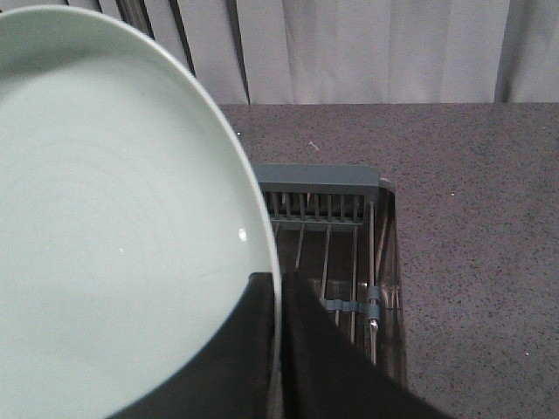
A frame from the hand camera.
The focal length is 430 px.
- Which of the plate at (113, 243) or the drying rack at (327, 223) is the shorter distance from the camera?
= plate
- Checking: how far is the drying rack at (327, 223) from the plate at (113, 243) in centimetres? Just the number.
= 44.0
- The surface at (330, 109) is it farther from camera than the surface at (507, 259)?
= yes
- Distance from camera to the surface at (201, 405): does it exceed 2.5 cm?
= yes
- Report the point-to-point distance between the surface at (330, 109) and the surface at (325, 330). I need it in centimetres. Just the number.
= 59.8
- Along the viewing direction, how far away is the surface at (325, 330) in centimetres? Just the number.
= 8.7
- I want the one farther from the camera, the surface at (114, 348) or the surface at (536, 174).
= surface at (536, 174)
